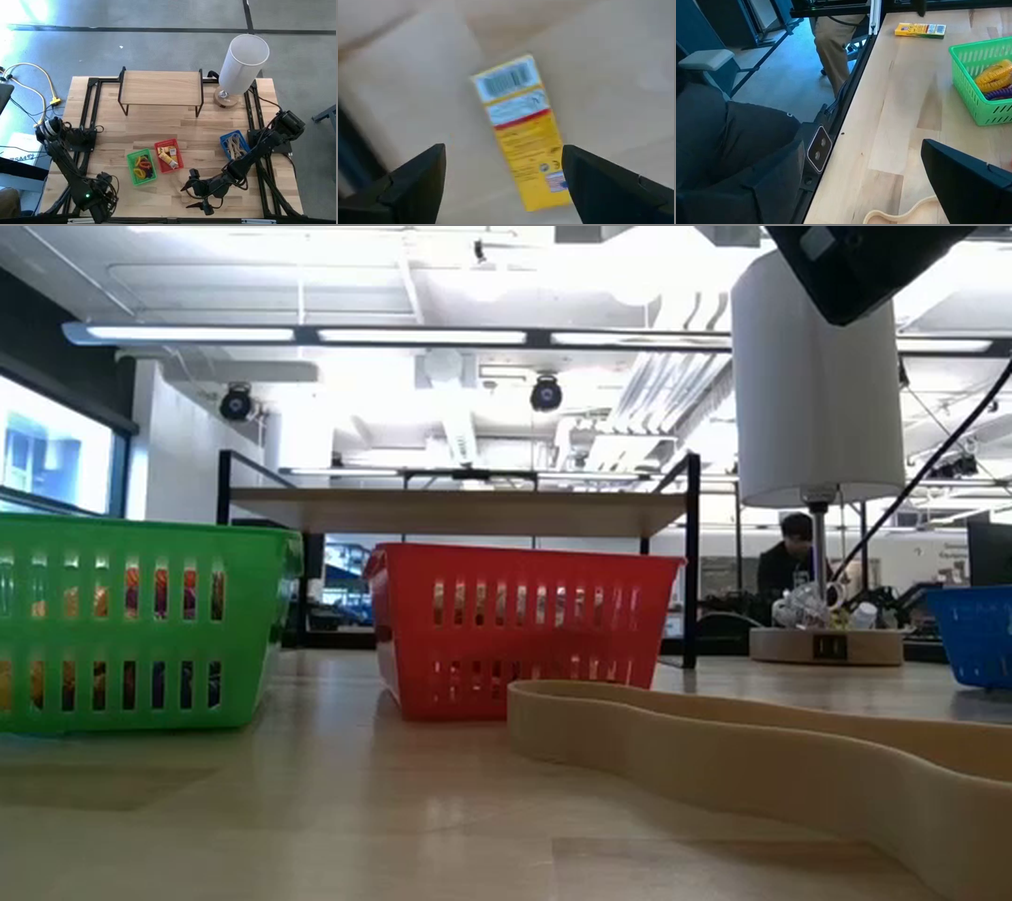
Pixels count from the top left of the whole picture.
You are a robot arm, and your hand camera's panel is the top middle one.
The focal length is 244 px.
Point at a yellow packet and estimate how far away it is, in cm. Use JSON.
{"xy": [524, 131], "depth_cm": 13.9}
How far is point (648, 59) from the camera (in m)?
0.129
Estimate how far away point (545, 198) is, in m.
0.150
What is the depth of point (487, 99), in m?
0.136
